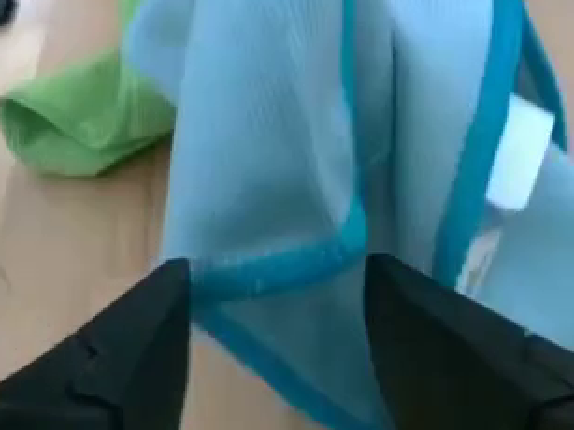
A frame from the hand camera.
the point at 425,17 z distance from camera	11 centimeters.
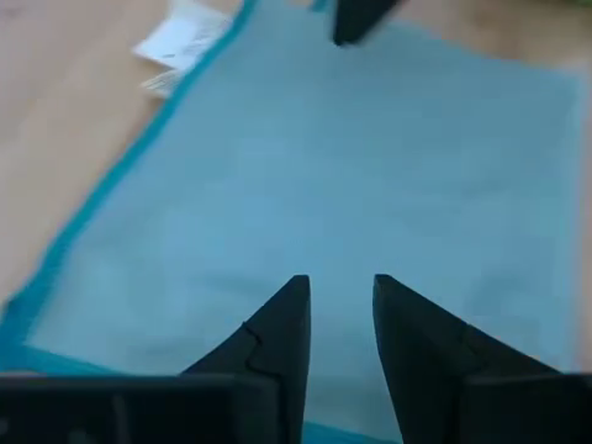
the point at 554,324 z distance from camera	15 centimeters.
